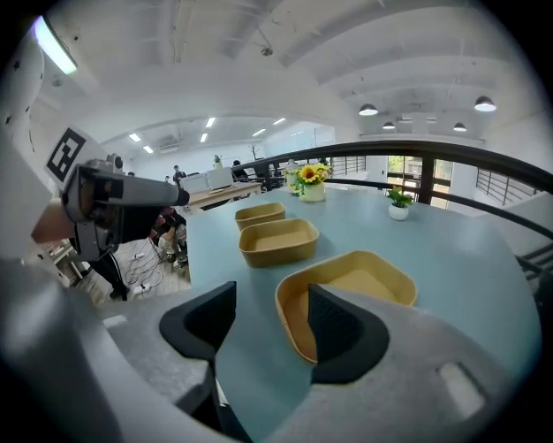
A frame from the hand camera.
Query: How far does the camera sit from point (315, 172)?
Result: The camera is 52.5 centimeters from point (315, 172).
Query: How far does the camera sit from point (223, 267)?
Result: The camera is 27.5 centimeters from point (223, 267).
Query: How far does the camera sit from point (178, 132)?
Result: The camera is 342.2 centimeters from point (178, 132).
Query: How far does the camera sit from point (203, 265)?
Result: The camera is 28.7 centimeters from point (203, 265).
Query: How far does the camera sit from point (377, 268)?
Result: The camera is 18.4 centimeters from point (377, 268).
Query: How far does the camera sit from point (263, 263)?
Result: The camera is 26.0 centimeters from point (263, 263).
